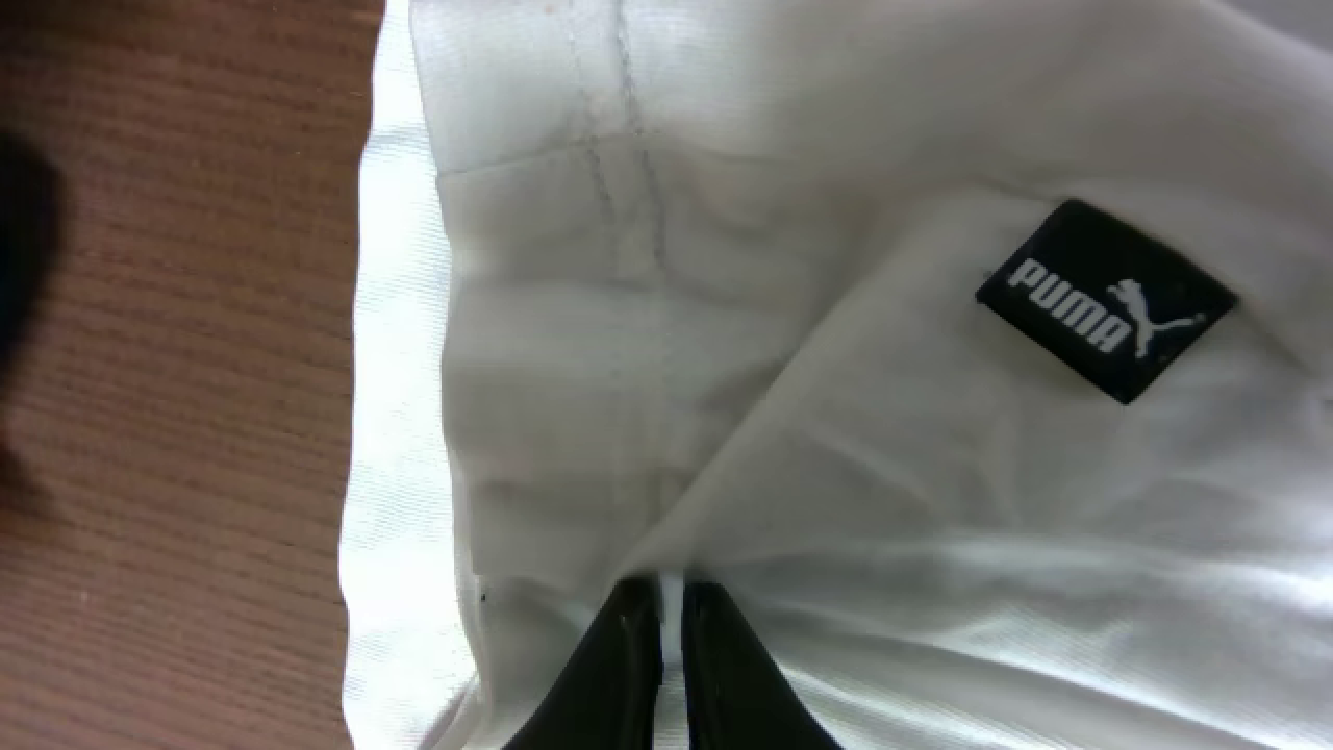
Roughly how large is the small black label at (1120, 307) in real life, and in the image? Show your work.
True span ≈ 2.3 cm
Opposite edges: (1027, 240), (1181, 351)
Apparent span = √((1181 - 1027)² + (351 - 240)²) = 190 px
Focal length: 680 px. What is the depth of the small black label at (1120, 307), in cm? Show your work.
Depth = focal length × true span / apparent span = 680 × 2.3 / 190 = 8.2 cm
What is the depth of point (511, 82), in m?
0.082
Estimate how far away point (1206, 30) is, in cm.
7.3
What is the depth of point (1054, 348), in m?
0.082
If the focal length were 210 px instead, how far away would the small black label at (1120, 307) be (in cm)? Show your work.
Depth = focal length × true span / apparent span = 210 × 2.3 / 190 = 2.5 cm
